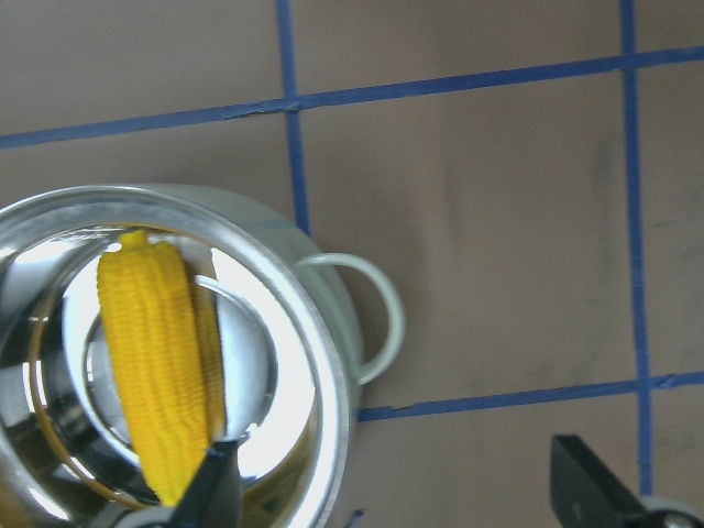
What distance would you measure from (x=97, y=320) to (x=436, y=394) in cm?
24.9

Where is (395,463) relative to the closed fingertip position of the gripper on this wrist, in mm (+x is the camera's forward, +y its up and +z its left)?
(236, -96, -20)

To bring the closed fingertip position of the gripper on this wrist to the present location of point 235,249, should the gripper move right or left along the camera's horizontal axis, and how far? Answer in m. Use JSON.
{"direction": "left", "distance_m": 0.070}

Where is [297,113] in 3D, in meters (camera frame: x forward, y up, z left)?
(0.370, 0.110, 0.041)

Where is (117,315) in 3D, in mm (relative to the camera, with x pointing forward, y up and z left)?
(305, -30, 141)

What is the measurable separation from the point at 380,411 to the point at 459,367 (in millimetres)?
69

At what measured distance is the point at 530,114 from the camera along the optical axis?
0.366 m

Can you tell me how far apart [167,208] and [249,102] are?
152mm

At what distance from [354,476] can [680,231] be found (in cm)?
30.6

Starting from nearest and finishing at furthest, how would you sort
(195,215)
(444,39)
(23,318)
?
(195,215), (23,318), (444,39)

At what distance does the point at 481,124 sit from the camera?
1.207 ft

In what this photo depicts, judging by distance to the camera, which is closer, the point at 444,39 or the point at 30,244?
the point at 30,244

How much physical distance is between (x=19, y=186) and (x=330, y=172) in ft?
0.766

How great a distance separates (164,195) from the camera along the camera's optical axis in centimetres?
24.6

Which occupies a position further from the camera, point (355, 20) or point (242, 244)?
point (355, 20)

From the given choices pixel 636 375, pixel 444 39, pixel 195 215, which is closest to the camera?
pixel 195 215

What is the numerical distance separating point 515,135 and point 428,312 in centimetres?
14.3

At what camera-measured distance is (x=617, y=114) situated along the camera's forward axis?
0.365 meters

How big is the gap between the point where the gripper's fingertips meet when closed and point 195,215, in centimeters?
15.0

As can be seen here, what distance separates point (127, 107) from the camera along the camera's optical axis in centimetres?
37.2

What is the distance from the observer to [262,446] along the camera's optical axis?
351 mm

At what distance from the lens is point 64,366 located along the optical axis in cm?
34.9

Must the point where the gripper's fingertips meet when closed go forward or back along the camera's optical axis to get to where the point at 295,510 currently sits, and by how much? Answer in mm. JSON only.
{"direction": "forward", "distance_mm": 112}

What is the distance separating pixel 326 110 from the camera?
369 mm

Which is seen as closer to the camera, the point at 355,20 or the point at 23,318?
the point at 23,318

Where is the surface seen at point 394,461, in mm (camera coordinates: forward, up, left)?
(397, -152, -32)

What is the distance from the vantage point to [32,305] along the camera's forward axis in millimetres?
320
